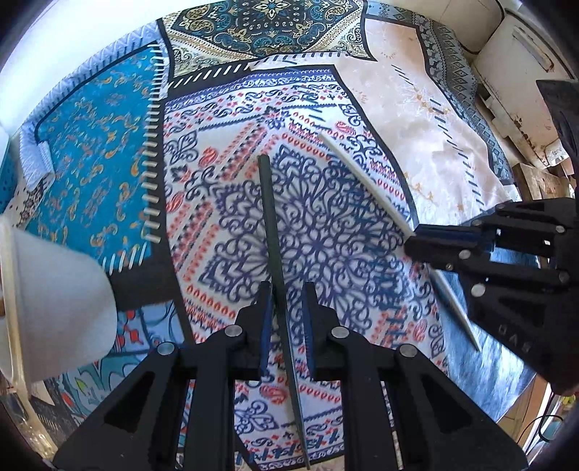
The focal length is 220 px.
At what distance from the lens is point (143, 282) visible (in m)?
0.12

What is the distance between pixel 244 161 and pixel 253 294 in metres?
0.09

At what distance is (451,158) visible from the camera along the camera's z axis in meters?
0.17

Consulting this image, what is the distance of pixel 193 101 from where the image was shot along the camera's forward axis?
0.518 ft

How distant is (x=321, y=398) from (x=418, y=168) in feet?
0.61

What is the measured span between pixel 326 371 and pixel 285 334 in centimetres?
6.0

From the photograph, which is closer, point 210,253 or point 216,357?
point 216,357

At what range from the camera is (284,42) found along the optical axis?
7.51 inches

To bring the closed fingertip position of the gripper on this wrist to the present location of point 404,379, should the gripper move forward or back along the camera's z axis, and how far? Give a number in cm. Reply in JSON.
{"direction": "back", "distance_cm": 7.8}

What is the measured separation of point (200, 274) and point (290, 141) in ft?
0.36

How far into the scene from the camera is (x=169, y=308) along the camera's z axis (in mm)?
119

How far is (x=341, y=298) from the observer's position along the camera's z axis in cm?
13.0

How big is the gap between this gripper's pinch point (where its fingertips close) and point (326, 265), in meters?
0.03

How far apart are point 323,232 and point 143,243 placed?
4.75 inches

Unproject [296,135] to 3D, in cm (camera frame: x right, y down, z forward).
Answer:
(0.5, -7.4, 15.6)

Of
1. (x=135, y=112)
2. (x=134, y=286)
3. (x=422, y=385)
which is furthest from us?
(x=135, y=112)

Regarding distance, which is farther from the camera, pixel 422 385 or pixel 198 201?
pixel 198 201

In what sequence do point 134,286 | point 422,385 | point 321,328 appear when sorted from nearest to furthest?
point 422,385 → point 321,328 → point 134,286

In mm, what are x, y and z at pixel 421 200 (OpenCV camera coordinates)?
(103, -26, 151)

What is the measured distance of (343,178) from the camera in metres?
0.15

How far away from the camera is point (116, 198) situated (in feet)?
0.43

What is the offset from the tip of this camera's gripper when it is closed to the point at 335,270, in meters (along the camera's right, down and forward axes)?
(0.028, -0.012, 0.004)

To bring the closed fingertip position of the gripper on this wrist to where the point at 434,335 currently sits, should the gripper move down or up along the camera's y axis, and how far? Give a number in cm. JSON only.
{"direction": "down", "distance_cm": 4.2}

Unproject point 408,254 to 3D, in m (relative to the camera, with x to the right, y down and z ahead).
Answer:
(0.080, 0.014, 0.136)

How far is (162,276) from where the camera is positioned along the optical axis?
12.3 centimetres

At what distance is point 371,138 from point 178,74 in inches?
8.00

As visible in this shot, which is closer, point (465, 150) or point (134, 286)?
point (134, 286)
